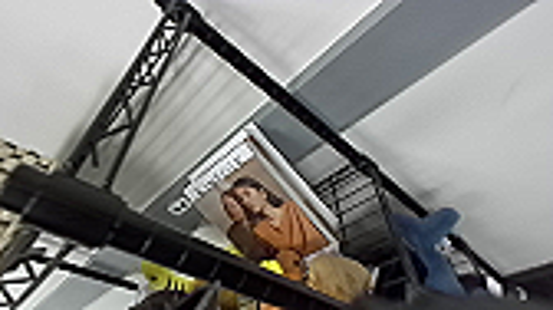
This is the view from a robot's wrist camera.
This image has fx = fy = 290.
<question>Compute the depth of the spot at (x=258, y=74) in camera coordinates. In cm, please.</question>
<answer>42.1 cm.</answer>
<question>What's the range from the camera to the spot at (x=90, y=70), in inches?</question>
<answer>I'd say 19.9 in.</answer>
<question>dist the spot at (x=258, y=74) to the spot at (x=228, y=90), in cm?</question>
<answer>roughly 11.2 cm</answer>
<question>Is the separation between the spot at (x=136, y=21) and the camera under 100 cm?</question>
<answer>yes</answer>
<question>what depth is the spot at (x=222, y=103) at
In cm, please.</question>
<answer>Close to 53.5 cm.</answer>
